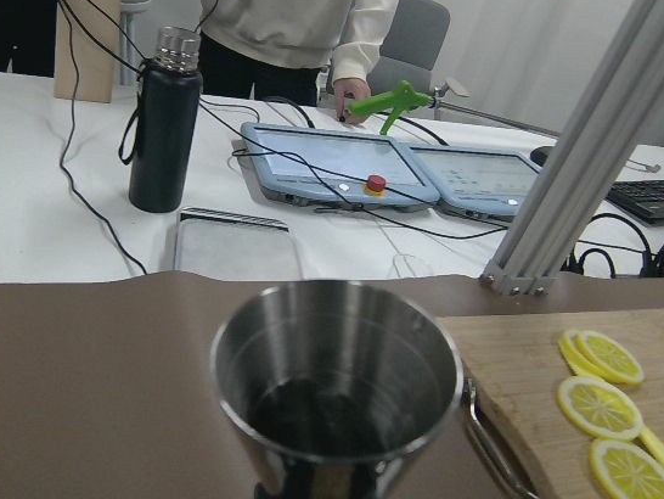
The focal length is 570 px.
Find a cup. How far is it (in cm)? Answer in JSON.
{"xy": [338, 377], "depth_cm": 19.1}
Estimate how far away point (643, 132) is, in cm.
48.1
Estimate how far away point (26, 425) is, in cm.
32.0
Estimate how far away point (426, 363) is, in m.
0.17
